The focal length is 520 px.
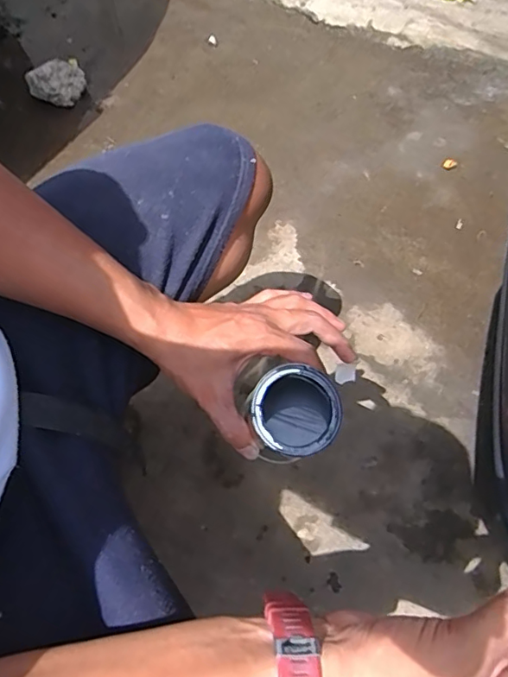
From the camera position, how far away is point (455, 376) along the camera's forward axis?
79.1 cm

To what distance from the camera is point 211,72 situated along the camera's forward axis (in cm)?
123.2

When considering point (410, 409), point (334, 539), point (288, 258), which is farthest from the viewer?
point (288, 258)

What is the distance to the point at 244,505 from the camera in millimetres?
693

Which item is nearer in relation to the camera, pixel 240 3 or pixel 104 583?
pixel 104 583

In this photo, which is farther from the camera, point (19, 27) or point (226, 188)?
point (19, 27)

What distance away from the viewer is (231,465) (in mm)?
719

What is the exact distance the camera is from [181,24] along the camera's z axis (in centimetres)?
138.0

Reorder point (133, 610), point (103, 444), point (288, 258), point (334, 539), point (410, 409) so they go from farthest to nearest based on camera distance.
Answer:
1. point (288, 258)
2. point (410, 409)
3. point (334, 539)
4. point (103, 444)
5. point (133, 610)

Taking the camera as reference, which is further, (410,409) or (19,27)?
(19,27)

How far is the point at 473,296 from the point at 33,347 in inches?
28.44

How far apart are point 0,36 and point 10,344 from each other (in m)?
1.27

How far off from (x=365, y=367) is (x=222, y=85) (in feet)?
2.62

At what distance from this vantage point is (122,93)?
1201mm

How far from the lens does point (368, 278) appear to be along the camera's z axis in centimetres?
90.5

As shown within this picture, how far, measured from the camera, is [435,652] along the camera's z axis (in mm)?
250

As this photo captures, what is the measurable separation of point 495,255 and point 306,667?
84.1cm

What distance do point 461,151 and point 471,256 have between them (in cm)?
27.6

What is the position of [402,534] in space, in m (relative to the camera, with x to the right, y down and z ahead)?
(0.189, 0.251, 0.666)

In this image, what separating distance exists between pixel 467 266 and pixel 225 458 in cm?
54.2

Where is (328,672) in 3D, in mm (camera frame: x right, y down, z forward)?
(36, 162, 253)

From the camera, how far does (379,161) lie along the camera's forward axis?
42.60 inches

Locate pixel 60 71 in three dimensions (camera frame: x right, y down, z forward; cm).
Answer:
(-42.1, -58.0, 113.2)
